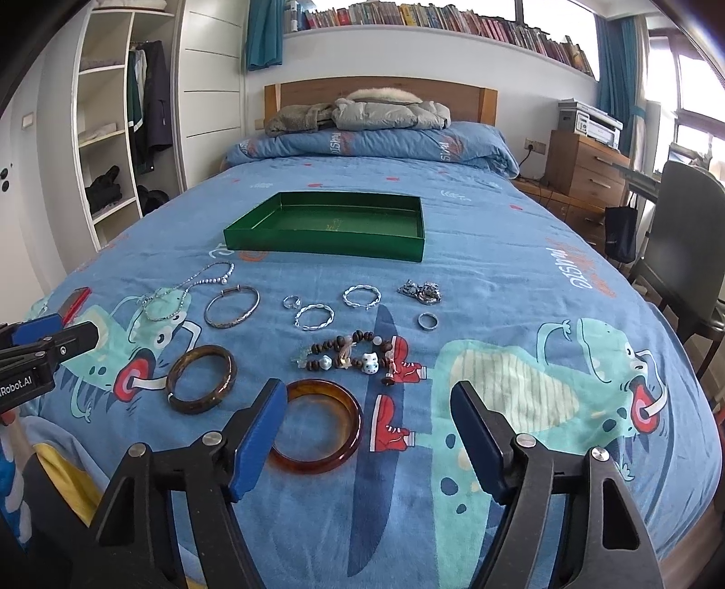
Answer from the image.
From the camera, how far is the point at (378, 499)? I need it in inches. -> 5.9
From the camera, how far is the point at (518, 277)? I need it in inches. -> 13.9
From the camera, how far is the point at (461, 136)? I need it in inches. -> 46.0
